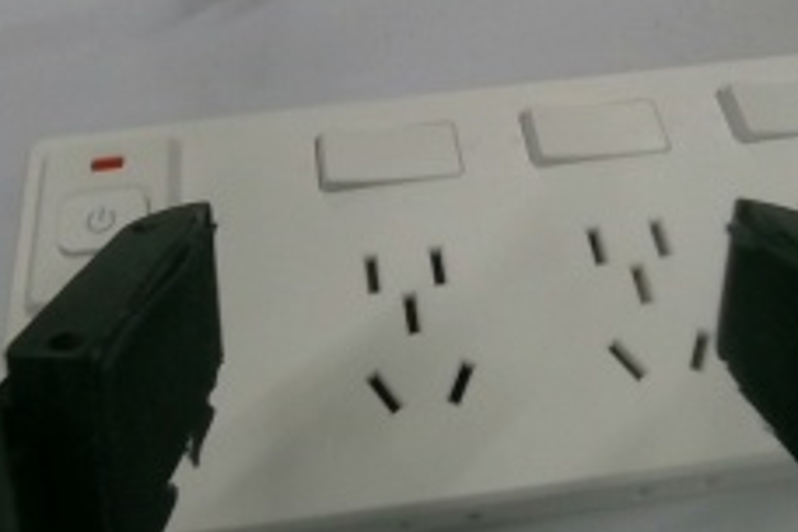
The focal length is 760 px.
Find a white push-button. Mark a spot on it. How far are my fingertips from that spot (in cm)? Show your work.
Where the fingertips would meet: at (453, 257), depth ≈ 11.4 cm
White push-button: at (386, 155), depth ≈ 16.0 cm
Forward = object depth − fingertip depth = 16.0 − 11.4 = 4.6 cm
Right of the fingertips ≈ -1.0 cm
Down from the fingertips ≈ -1.8 cm
Total distance = √(forward² + right² + down²) = √(4.6² + (-1.0)² + (-1.8)²) = 5.0 cm
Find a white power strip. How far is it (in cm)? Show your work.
Location: (474, 243)
Edges: (543, 84), (594, 501)
Size in pixels = √((594 − 543)² + (501 − 84)²) = 420 px
Physical size ≈ 8.7 cm
Depth = focal length × physical size / size in pixels = 760 × 8.7 / 420 = 15.7 cm
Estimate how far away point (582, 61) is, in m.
0.20
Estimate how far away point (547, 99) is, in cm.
16.7
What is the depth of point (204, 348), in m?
0.09
